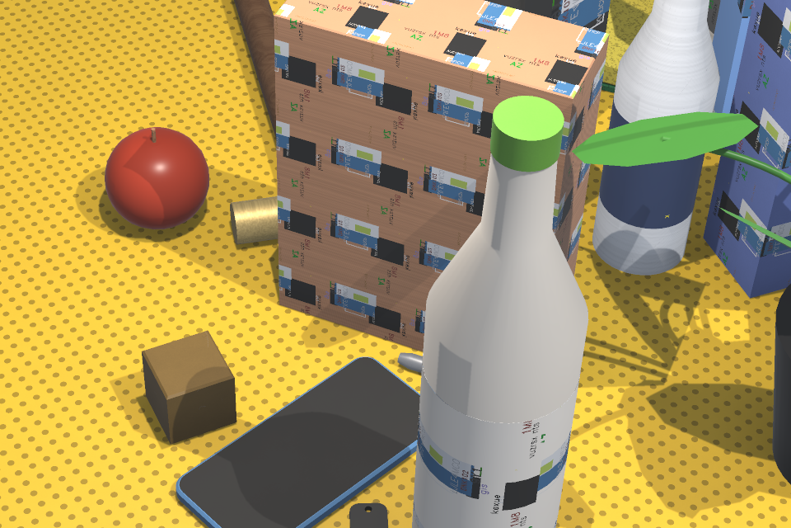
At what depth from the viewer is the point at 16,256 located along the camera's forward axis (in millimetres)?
1086

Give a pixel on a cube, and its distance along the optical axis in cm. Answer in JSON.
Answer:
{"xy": [189, 387], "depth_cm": 95.7}

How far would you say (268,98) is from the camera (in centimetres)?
117.9

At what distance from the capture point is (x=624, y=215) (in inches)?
41.94

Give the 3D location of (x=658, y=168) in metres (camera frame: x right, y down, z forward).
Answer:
(0.158, -0.057, 1.032)

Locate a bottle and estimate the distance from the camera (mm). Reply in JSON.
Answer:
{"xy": [503, 346], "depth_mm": 772}

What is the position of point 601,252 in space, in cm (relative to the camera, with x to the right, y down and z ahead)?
(13.2, -0.8, 109.9)

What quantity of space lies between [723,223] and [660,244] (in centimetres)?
4.6

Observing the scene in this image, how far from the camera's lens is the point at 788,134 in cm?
99.0

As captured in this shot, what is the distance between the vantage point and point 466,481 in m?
0.835

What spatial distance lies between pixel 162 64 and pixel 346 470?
40.2cm

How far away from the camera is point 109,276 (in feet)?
3.530

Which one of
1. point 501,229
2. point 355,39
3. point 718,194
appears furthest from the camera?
point 718,194

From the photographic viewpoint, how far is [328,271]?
3.361 ft

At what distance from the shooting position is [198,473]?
954mm

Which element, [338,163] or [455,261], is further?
[338,163]

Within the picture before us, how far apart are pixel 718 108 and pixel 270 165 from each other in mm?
312

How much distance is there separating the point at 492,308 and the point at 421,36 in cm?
19.5
